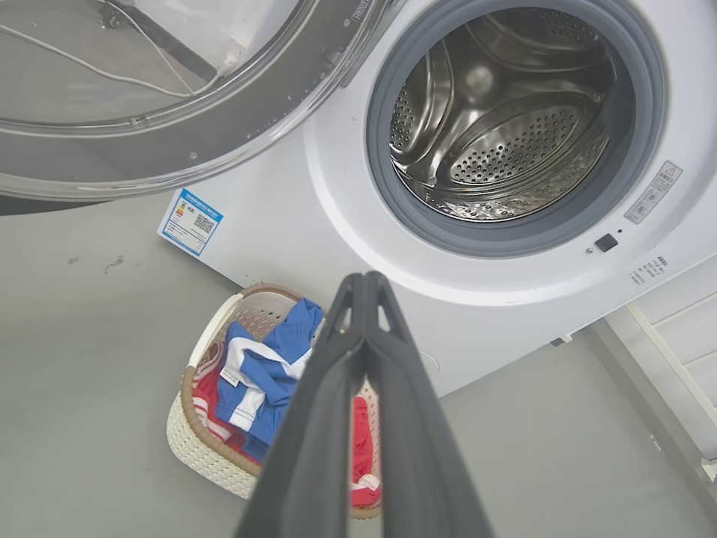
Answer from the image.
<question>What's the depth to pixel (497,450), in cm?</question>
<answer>In camera coordinates, pixel (497,450) has a depth of 84.6 cm.</answer>
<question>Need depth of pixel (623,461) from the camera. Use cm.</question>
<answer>Measured from the camera, pixel (623,461) is 116.4 cm away.</answer>
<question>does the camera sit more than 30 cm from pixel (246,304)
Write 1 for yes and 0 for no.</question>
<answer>1</answer>
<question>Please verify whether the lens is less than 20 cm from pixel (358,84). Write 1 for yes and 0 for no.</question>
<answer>0</answer>
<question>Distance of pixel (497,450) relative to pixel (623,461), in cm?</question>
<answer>A straight line from pixel (623,461) to pixel (497,450) would be 68.3 cm long.</answer>
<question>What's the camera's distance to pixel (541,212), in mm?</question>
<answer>Seen from the camera, pixel (541,212) lies at a depth of 512 mm.</answer>
